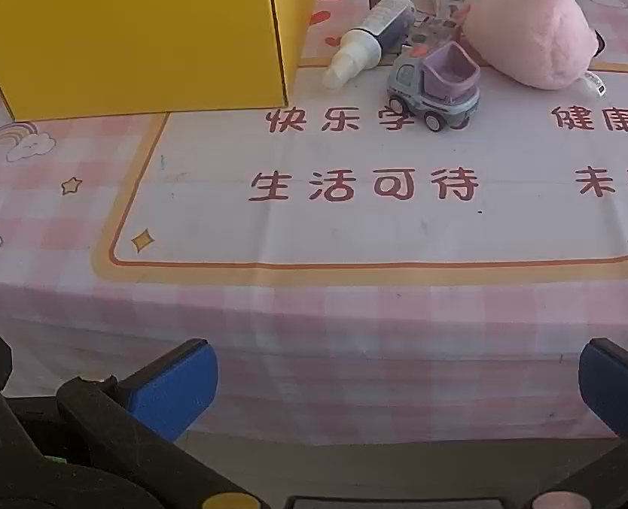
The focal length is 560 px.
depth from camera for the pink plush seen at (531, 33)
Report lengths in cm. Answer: Close to 32.7 centimetres.
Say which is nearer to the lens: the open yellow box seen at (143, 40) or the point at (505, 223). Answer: The point at (505, 223) is closer.
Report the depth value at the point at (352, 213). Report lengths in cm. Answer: The depth is 31.9 centimetres.
